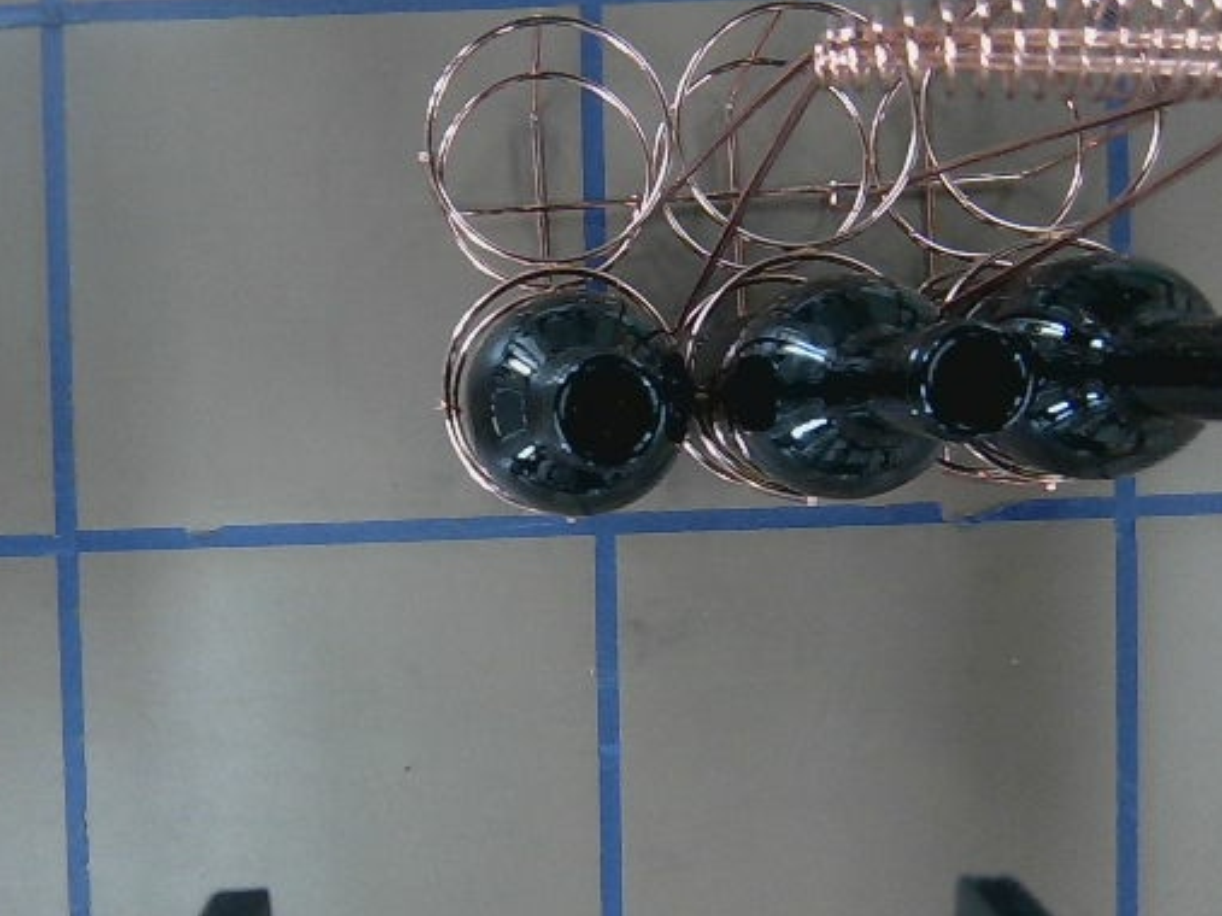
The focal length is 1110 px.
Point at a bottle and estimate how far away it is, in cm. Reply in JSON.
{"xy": [1136, 362], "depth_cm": 30.5}
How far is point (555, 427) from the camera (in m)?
0.25
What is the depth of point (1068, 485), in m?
0.50
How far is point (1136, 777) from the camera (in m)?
0.51
